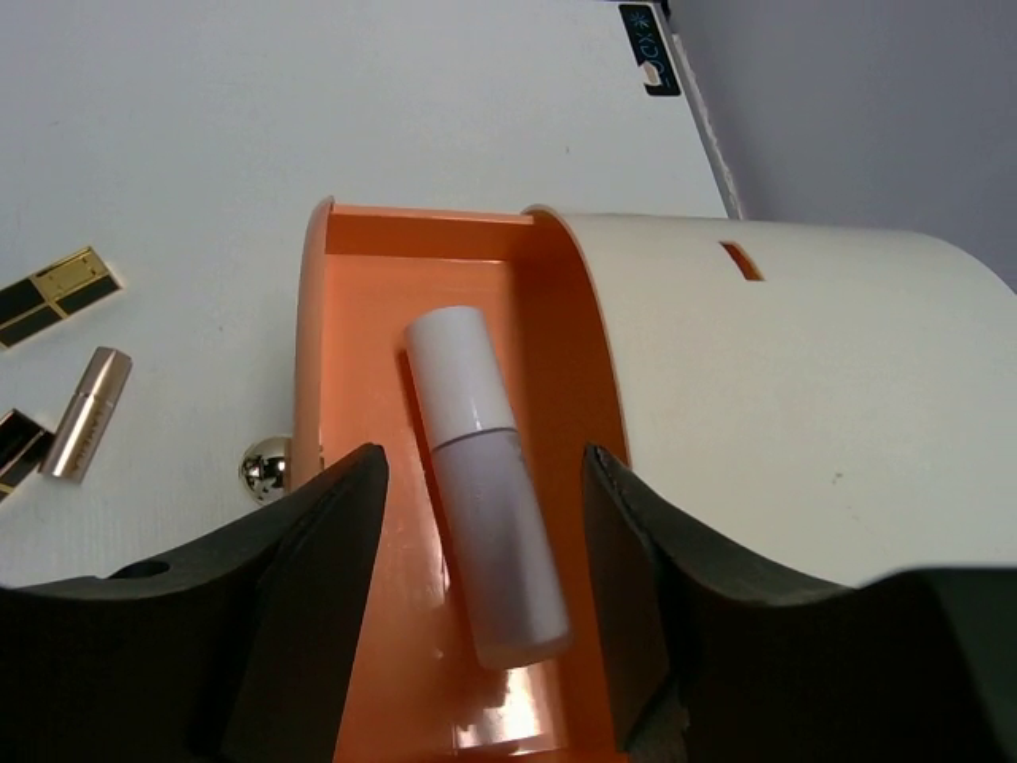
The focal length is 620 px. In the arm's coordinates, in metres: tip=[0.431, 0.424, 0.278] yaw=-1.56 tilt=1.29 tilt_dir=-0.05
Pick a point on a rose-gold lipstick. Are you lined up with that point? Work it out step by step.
Rose-gold lipstick: pixel (92, 404)
Spot straight below the gripper: (450, 506)
Gap right in the picture: about -0.188 m
Gap up in the picture: about 0.086 m
Picture right, in the arm's axes = (cos(yaw), sin(yaw)) = (cos(-1.56), sin(-1.56)) = (0.011, -1.000)
Picture up, in the arm's axes = (-sin(yaw), cos(yaw)) = (1.000, 0.011)
Move = gap right * picture right + gap up * picture up = -0.188 * (0.011, -1.000) + 0.086 * (1.000, 0.011) = (0.084, 0.189) m
Target = tip + move = (0.431, 0.424) + (0.084, 0.189) = (0.515, 0.613) m
Length of the move = sqrt(0.084^2 + 0.189^2) = 0.207 m
Lined up (within 0.02 m)? 0.207 >= 0.02, so no
